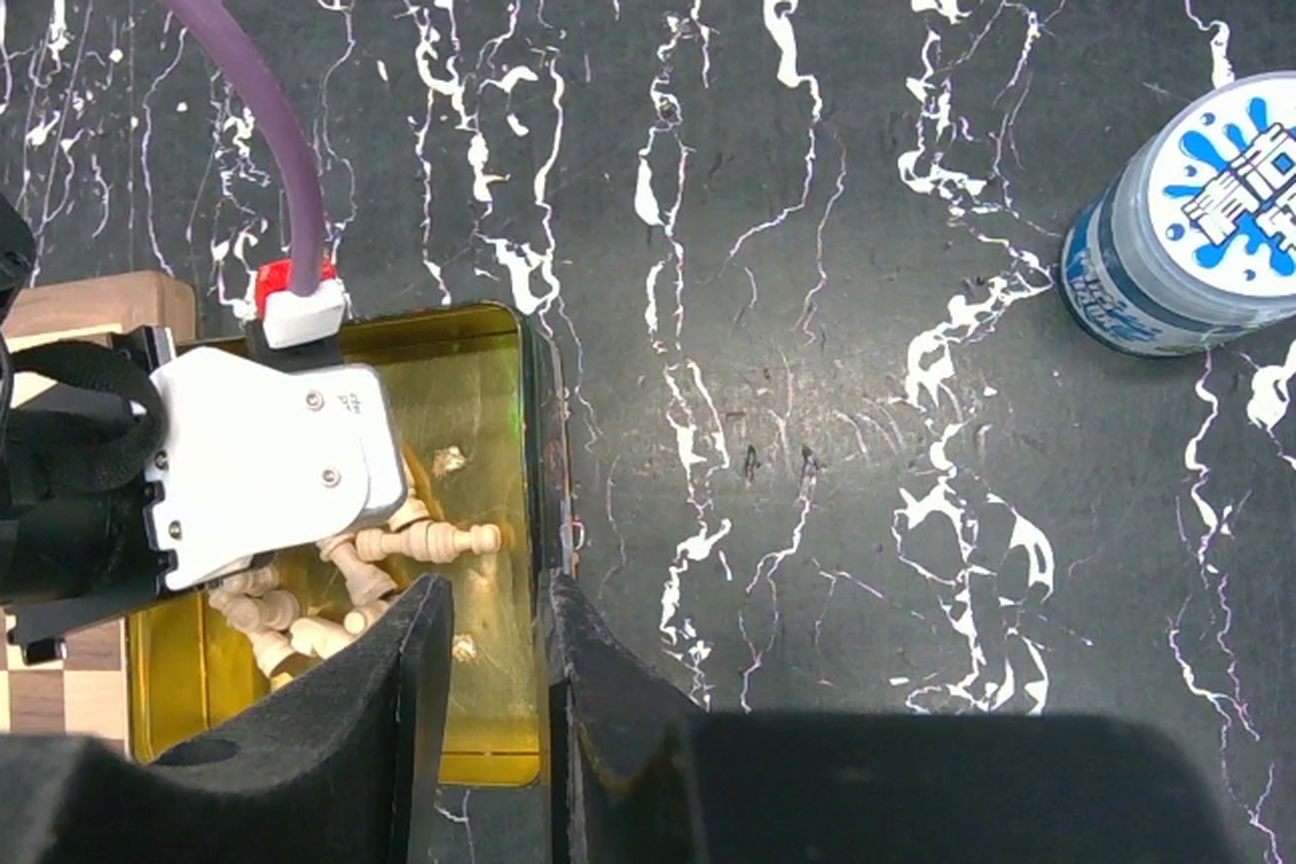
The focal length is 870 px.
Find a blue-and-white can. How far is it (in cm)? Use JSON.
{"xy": [1238, 211], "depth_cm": 23.2}
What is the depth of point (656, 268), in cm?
34.3
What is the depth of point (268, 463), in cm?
22.0
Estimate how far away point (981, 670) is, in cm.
30.7
